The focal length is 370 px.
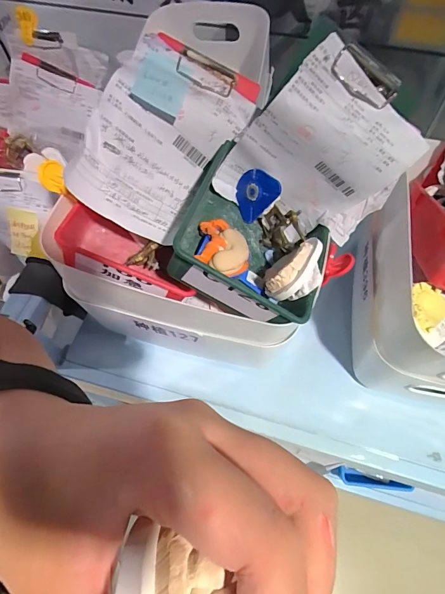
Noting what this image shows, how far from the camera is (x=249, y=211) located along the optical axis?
452 mm

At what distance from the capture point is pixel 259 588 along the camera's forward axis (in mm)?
76

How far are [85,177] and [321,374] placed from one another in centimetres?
39.0

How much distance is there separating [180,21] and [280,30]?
6.86 inches

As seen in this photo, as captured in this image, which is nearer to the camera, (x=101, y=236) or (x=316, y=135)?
(x=316, y=135)

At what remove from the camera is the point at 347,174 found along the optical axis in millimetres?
387

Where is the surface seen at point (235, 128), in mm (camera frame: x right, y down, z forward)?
(15, -194, 422)

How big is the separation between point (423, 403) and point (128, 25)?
842 millimetres

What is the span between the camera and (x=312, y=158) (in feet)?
1.287

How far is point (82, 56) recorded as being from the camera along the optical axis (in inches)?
29.37

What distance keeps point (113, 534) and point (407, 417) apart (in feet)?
1.580

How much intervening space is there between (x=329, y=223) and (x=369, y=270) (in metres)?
0.089

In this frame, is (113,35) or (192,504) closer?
(192,504)

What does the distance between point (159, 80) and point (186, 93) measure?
0.101 feet

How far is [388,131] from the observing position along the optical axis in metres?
0.351

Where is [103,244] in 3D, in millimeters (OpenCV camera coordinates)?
(-152, -68, 469)

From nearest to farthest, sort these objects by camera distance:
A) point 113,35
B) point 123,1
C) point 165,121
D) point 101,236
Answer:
point 165,121 < point 101,236 < point 123,1 < point 113,35

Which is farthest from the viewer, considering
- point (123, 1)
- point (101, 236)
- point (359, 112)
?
point (123, 1)

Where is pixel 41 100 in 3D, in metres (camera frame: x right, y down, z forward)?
(-0.322, -0.349, 0.652)

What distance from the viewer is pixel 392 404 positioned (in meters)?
0.491

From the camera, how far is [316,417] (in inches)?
19.23

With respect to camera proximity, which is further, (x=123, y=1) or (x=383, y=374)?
(x=123, y=1)

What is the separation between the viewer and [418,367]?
0.378 metres
